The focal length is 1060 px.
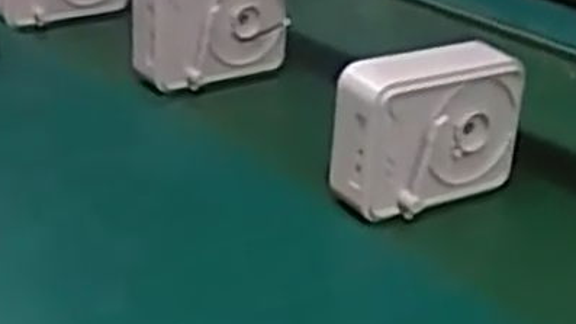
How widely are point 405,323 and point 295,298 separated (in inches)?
2.79

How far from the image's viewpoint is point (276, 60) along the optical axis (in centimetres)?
90.7

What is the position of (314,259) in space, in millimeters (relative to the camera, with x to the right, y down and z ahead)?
(16, 59, 646)

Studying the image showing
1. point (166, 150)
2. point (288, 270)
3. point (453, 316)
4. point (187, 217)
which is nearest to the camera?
point (453, 316)

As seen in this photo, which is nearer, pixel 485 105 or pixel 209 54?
pixel 485 105

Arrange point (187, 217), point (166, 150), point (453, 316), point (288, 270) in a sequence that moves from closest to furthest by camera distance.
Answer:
1. point (453, 316)
2. point (288, 270)
3. point (187, 217)
4. point (166, 150)

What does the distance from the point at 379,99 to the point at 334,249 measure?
9.6cm

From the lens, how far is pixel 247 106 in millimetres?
876

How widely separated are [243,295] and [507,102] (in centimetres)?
23.0

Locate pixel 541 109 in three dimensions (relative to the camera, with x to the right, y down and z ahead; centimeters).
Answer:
(24.2, -5.0, 100.1)

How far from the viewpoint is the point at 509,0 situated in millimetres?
1142

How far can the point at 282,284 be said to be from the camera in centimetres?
62.5

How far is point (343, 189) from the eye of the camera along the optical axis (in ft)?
2.23

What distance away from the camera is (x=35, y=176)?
74.7cm

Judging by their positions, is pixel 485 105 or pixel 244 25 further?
pixel 244 25

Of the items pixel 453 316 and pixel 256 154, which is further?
pixel 256 154

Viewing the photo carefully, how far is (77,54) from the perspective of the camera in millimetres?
960

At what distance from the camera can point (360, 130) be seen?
25.78 inches

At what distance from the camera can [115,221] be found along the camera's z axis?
2.298ft

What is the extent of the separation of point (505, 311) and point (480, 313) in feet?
0.05

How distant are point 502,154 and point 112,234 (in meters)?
0.27

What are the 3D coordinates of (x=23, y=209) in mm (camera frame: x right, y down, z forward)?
(-174, 31, 703)

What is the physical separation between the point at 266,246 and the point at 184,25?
0.25 meters
